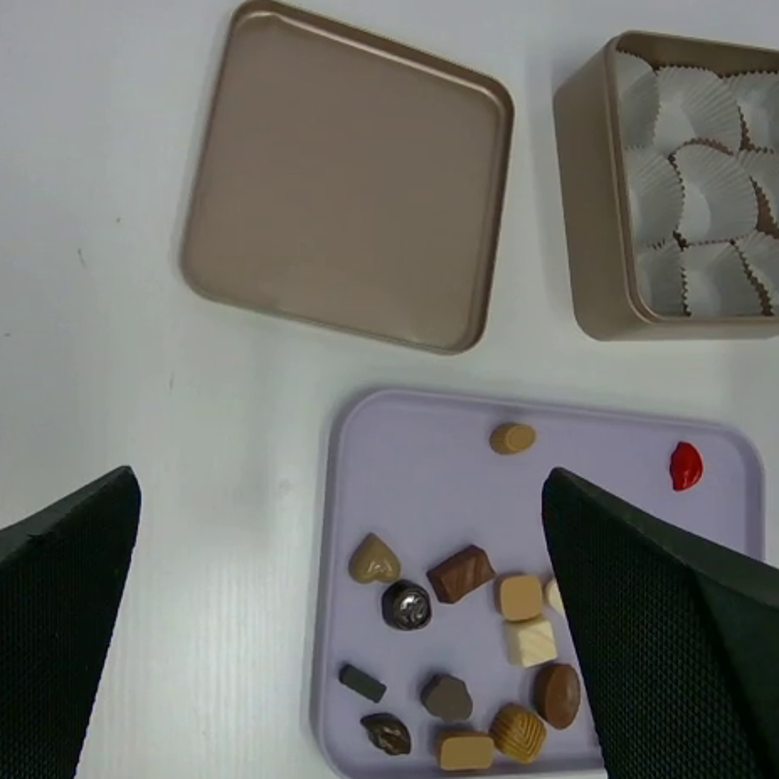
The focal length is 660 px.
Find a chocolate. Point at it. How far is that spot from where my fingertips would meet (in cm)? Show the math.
Where the fingertips would meet: pixel (340, 488), depth ~ 14.9 cm
Chocolate: pixel (466, 571), depth ~ 37.8 cm
Ahead = object depth - fingertip depth = 37.8 - 14.9 = 22.9 cm
Right of the fingertips ~ 6.7 cm
Down from the fingertips ~ 7.5 cm
Straight-line distance = sqrt(ahead**2 + right**2 + down**2) = sqrt(22.9**2 + 6.7**2 + 7.5**2) = 25.0 cm
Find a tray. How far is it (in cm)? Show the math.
Pixel: (350, 175)
Edge pixels: (205, 143), (500, 209)
Apparent span = sqrt((500 - 205)**2 + (209 - 143)**2) = 302 px
Actual span ~ 18.7 cm
Depth = focal length * actual span / apparent span = 660 * 18.7 / 302 = 40.9 cm
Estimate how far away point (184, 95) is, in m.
0.376
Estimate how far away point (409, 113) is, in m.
0.414
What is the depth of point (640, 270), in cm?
43.4
